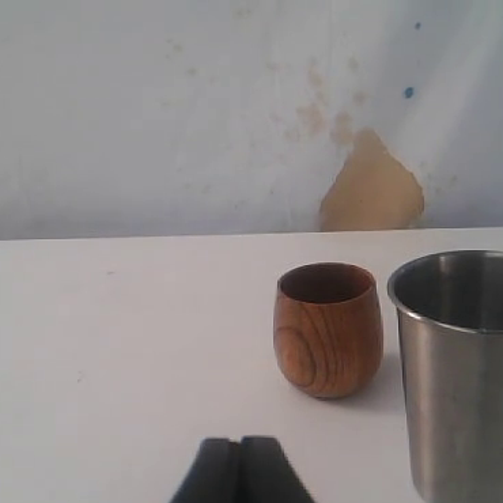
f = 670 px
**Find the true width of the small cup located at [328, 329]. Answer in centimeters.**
Around 7.1 cm.

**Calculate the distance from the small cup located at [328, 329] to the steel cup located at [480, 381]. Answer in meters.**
Around 0.129 m.

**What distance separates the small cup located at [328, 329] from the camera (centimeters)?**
Around 42.1 cm.

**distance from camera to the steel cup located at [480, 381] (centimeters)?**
Around 30.4 cm.

